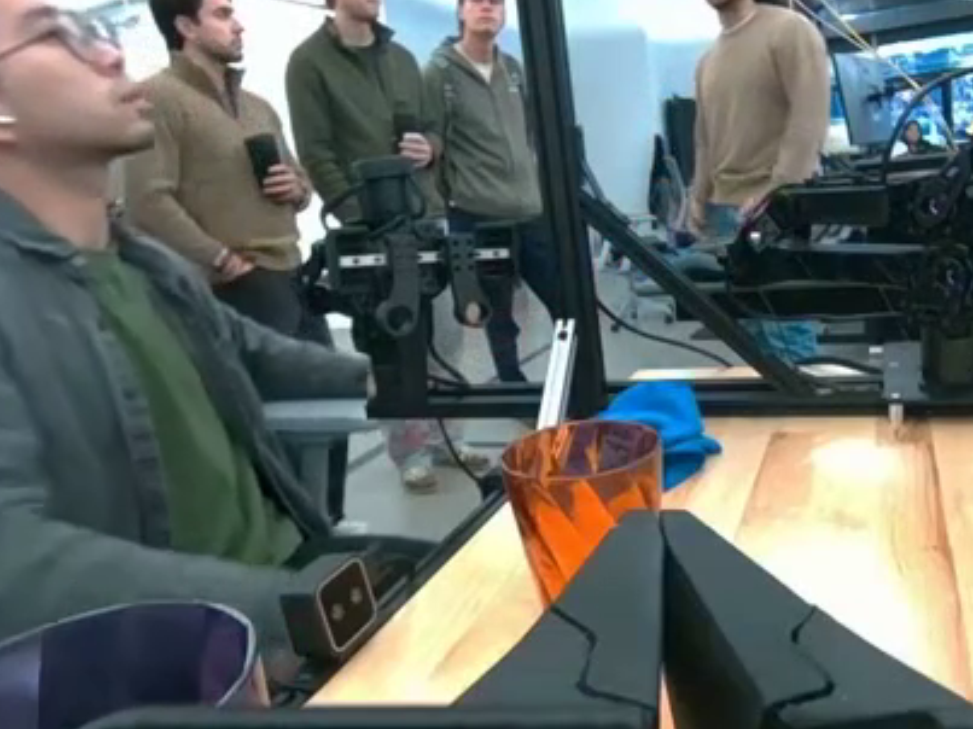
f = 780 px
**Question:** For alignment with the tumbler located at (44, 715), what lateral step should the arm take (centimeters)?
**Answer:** Left: 16.4cm

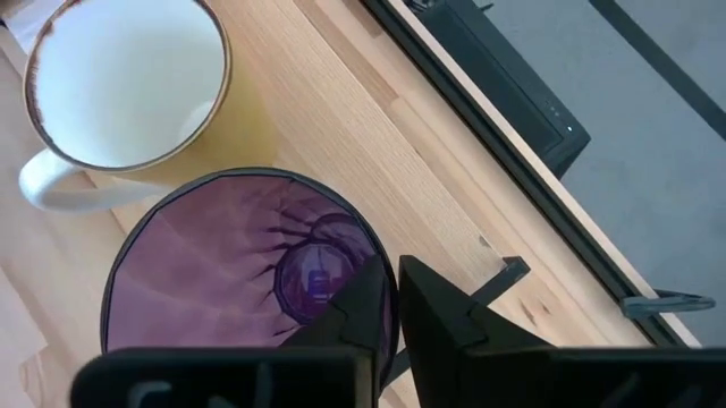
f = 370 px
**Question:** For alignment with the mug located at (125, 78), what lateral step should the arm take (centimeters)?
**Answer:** Left: 11.8cm

